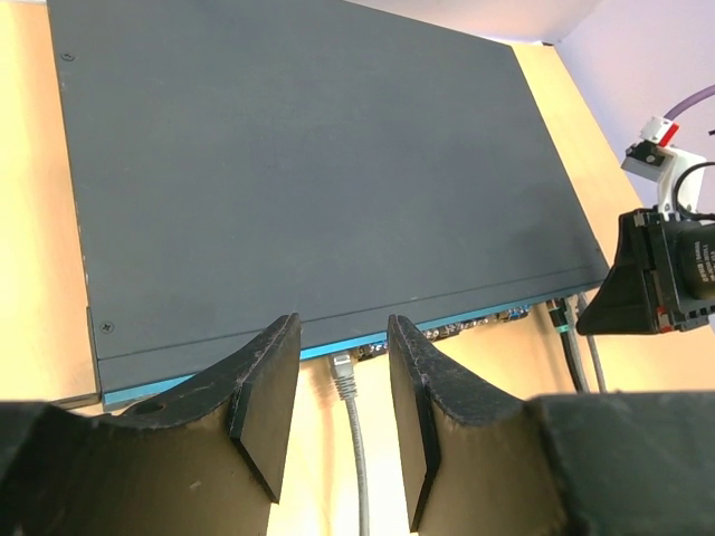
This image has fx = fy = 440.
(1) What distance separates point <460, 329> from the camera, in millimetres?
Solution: Roughly 310mm.
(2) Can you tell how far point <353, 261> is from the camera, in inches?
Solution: 10.9in, roughly.
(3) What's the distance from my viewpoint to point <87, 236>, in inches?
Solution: I'd say 8.2in.
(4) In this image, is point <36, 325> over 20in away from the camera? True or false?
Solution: False.
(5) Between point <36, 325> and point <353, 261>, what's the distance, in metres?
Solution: Somewhere around 0.174m.
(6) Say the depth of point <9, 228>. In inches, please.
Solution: The camera is 9.1in from point <9, 228>.
